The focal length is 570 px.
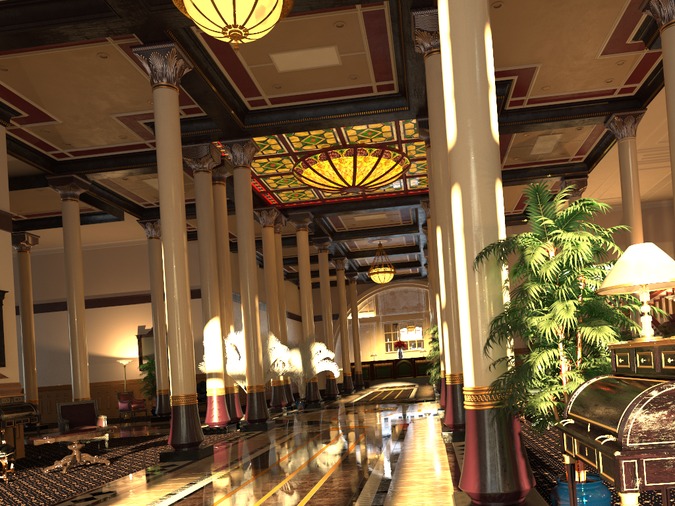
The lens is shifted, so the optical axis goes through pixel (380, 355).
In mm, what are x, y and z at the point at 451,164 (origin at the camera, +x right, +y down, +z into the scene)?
(447, -1293, 3883)

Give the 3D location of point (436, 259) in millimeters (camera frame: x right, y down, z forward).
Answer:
(1028, -1879, 11315)

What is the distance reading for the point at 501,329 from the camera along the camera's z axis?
3.44 meters

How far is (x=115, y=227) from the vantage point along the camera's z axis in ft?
61.6

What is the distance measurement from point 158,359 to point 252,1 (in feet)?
42.5

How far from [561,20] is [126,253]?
55.0ft

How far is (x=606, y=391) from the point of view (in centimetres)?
238

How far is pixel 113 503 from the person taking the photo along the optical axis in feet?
18.0

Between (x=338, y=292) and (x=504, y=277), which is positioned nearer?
(x=504, y=277)

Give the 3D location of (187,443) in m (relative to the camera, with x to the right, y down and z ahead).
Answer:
(-2.72, 1.25, 8.05)

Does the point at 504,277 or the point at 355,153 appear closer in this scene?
the point at 504,277

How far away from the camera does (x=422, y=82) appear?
9.80m

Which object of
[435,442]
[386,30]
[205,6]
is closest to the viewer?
[205,6]

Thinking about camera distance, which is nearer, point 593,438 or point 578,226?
point 593,438

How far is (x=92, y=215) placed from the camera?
16596 millimetres

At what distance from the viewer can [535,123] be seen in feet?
39.3

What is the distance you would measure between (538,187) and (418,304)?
98.0 ft

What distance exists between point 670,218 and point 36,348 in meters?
23.6

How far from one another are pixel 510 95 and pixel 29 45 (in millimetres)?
8101

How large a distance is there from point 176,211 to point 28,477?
161 inches

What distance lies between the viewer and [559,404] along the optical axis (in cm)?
325

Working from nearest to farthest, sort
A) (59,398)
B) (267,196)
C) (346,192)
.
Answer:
1. (346,192)
2. (267,196)
3. (59,398)

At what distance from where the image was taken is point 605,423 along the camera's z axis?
2178 millimetres
